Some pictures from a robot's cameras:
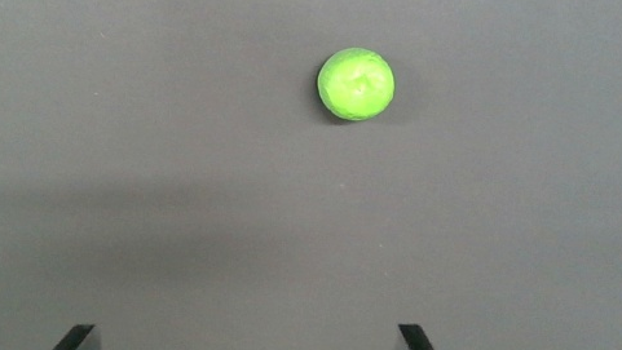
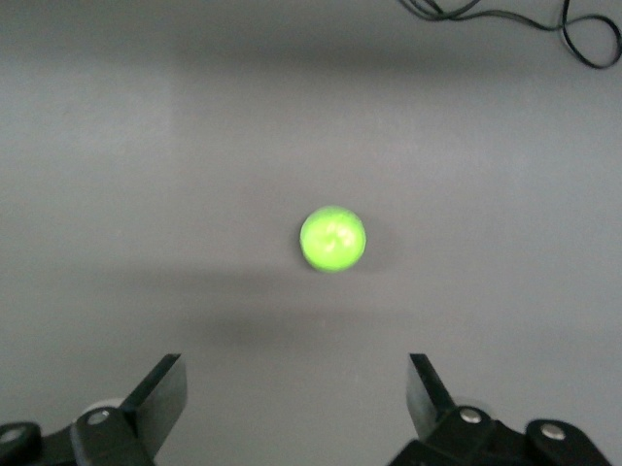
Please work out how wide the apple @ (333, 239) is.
0.07m
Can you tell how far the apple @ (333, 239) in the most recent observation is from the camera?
0.40m
